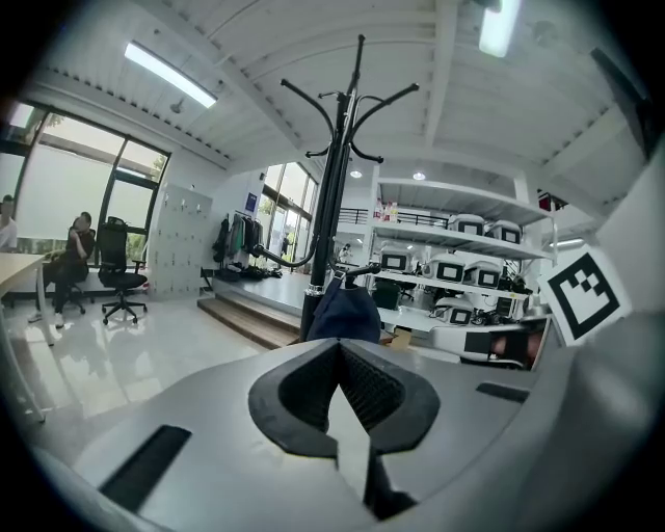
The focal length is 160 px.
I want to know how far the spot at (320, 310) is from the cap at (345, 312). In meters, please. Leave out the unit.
0.05

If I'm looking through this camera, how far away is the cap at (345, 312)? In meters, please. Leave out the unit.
0.26

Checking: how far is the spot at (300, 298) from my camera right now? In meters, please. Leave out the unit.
2.82

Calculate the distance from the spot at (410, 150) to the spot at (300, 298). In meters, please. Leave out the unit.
2.93

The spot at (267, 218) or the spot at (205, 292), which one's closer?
spot at (205, 292)

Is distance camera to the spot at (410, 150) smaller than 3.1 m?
yes

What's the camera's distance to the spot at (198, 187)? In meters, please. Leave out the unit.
2.38

